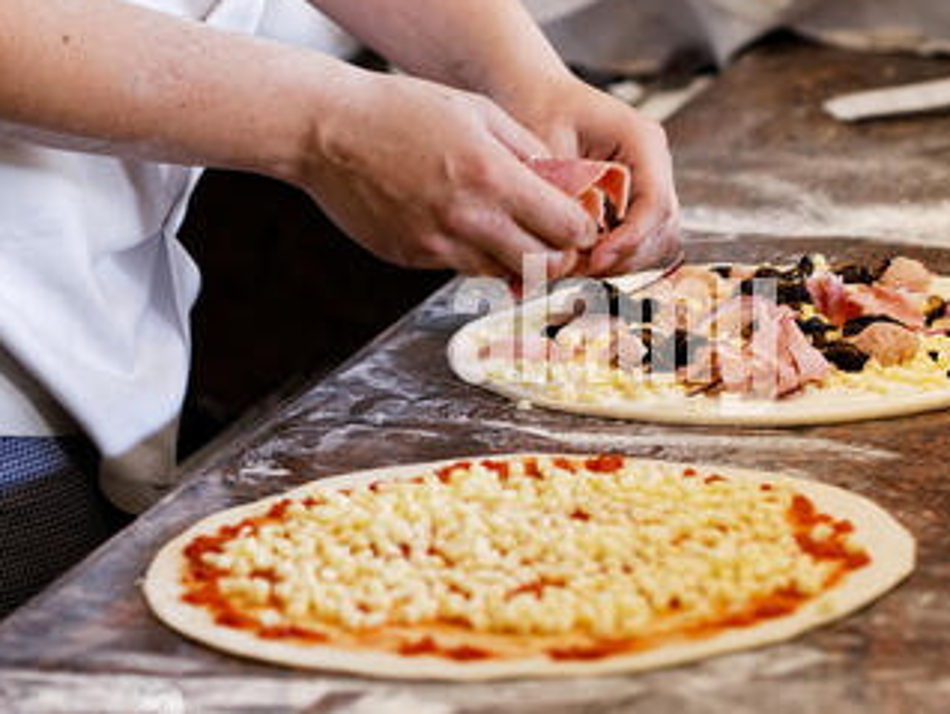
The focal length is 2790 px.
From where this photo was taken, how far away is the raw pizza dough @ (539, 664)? roughly 1.06 metres
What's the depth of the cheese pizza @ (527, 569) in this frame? roughly 1.13 metres
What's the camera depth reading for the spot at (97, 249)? roughly 1.35 metres
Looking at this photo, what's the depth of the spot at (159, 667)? roughly 1.08 metres
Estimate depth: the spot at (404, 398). roughly 1.37 metres
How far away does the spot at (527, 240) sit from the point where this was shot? roughly 1.28 metres
